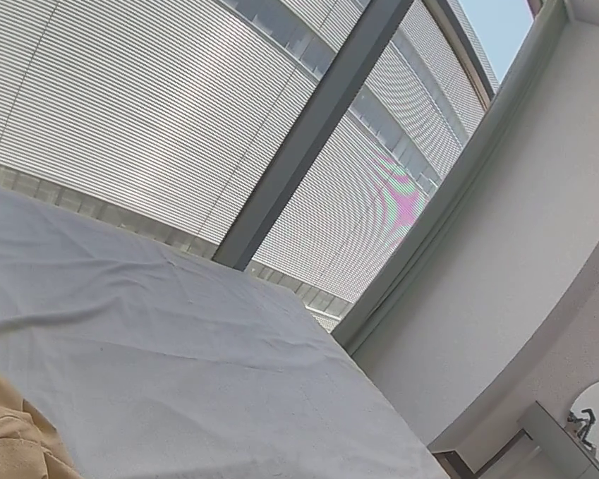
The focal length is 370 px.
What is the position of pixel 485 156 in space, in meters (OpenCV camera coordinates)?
(1.115, -0.511, 2.201)

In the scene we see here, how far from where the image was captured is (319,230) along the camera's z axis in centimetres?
188.7

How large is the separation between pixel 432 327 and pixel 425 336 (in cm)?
6.9

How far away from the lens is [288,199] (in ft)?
5.411

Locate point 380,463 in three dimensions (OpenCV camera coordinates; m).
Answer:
(0.245, 0.566, 0.868)

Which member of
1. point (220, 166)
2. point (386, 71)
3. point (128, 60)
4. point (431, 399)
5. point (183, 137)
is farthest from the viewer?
point (431, 399)

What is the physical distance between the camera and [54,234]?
0.839 metres

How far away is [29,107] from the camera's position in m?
0.930

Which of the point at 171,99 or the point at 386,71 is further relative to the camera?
the point at 386,71

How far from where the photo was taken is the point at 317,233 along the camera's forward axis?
188.5 cm

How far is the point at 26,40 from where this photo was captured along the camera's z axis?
844 mm

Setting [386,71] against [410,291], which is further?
[410,291]

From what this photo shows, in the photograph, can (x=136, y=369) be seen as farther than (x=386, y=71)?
No

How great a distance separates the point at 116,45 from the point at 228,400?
3.667 ft

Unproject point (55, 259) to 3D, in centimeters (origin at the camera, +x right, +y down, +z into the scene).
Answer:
(-56.6, 2.9, 73.3)

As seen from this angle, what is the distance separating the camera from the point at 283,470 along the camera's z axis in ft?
1.964

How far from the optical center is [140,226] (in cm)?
137.0

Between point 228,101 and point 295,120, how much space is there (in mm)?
349

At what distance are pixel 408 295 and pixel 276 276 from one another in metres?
0.894

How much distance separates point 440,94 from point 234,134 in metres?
1.229

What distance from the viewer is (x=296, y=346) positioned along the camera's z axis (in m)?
1.230

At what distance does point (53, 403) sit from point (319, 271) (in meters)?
1.689

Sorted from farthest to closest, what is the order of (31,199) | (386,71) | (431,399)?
(431,399) → (386,71) → (31,199)
